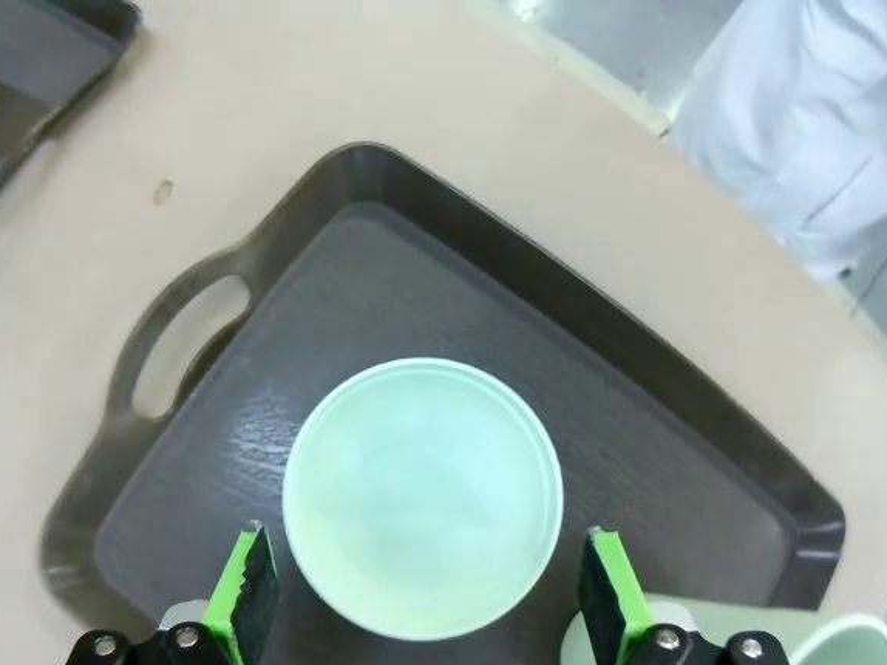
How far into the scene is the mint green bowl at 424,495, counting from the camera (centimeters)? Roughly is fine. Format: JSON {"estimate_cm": 23}
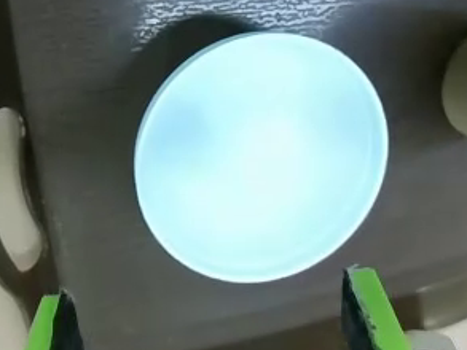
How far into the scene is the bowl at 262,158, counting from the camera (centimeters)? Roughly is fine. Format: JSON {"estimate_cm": 28}
